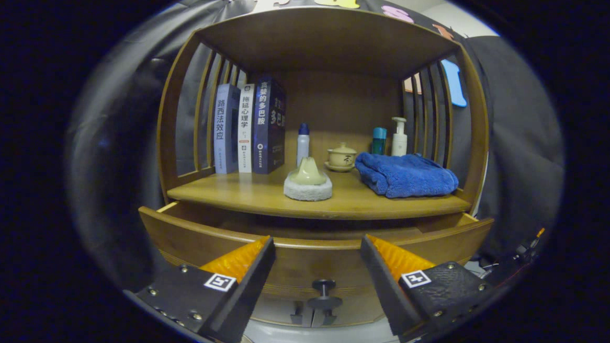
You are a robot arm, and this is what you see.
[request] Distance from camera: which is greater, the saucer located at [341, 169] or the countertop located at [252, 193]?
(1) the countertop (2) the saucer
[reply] 2
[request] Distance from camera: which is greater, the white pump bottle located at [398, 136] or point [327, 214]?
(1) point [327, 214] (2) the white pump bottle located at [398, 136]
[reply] 2
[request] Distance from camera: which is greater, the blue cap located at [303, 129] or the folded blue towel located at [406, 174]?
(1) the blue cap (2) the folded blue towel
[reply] 1
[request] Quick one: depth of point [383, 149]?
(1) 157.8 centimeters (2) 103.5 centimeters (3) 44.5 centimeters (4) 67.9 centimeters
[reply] 3
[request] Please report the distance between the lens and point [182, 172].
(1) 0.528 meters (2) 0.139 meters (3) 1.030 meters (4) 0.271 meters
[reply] 1
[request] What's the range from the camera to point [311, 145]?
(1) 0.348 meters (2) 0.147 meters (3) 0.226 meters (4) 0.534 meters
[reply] 4
